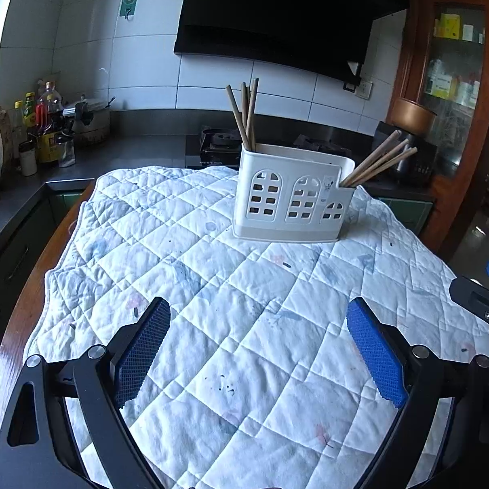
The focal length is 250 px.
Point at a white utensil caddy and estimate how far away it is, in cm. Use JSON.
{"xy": [290, 196], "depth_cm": 37.0}
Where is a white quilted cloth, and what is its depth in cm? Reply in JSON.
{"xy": [258, 391], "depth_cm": 20.0}
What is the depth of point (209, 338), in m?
0.244
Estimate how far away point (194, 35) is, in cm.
76.3
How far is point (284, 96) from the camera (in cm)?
107.9
